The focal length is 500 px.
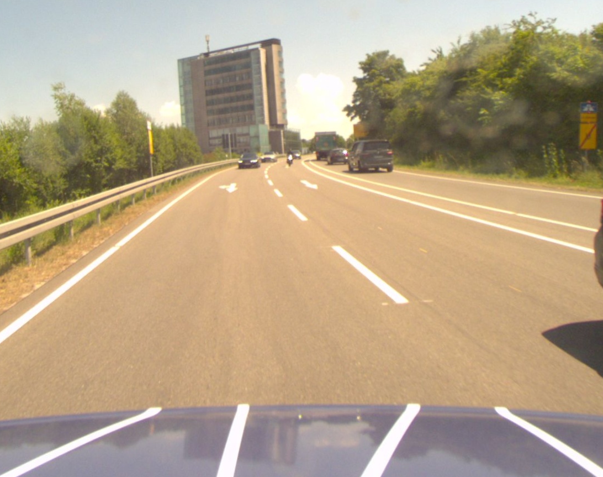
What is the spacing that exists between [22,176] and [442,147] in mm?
28051

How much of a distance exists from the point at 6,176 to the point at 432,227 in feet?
76.2

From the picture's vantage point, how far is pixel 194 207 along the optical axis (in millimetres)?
15153

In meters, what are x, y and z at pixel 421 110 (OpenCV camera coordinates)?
(9.46, -10.46, 41.01)

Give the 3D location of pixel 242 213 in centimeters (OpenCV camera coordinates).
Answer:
(-164, -70, 1344)

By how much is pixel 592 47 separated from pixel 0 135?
29.5m

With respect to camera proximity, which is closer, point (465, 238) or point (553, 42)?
point (465, 238)

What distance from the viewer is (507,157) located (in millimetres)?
25871

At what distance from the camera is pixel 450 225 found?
10601mm

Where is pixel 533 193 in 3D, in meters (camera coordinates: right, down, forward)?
(2.19, -0.46, 5.13)

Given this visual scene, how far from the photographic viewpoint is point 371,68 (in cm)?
5612

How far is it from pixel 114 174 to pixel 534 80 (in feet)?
117

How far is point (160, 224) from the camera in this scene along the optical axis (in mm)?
11978

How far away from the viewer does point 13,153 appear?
24634mm

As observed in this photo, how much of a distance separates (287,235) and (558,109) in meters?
18.2

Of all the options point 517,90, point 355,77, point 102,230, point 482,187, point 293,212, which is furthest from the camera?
point 355,77

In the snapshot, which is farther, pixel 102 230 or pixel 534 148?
pixel 534 148

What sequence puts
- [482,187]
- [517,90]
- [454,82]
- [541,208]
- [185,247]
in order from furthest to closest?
[454,82]
[517,90]
[482,187]
[185,247]
[541,208]

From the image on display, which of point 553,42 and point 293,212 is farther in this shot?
point 553,42

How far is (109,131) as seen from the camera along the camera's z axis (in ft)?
130

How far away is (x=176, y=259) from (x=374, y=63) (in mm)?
52915

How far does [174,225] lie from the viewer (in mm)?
11628

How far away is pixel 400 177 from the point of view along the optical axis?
24985 mm
